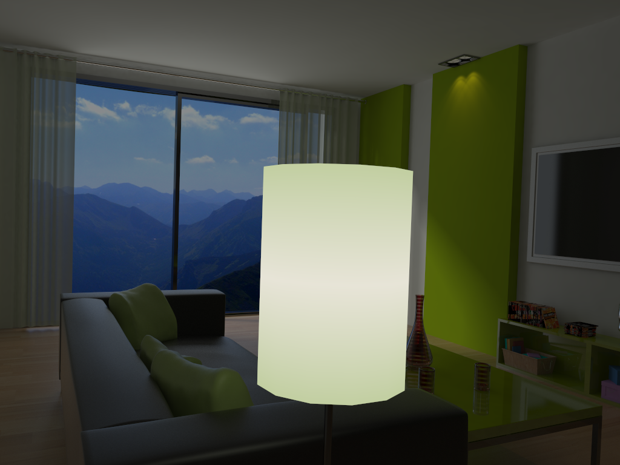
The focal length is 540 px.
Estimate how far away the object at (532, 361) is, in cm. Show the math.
Opposite edges: (502, 353), (553, 368)
Real span ≈ 41.5 cm
Span in the image = √((553 - 502)² + (368 - 353)²) = 53 px
Distance = focal length × real span / span in the image = 540 × 41.5 / 53 = 422.8 cm
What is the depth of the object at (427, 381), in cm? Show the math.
Opposite edges: (428, 366), (427, 391)
Real span ≈ 11.9 cm
Span in the image = √((428 - 427)² + (391 - 366)²) = 25 px
Distance = focal length × real span / span in the image = 540 × 11.9 / 25 = 257.0 cm
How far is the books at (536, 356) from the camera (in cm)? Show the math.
Opposite edges: (525, 353), (546, 358)
Real span ≈ 16.2 cm
Span in the image = √((546 - 525)² + (358 - 353)²) = 22 px
Distance = focal length × real span / span in the image = 540 × 16.2 / 22 = 397.6 cm
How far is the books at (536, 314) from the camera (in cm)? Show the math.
Opposite edges: (508, 309), (557, 319)
Real span ≈ 39.1 cm
Span in the image = √((557 - 508)² + (319 - 309)²) = 50 px
Distance = focal length × real span / span in the image = 540 × 39.1 / 50 = 422.3 cm
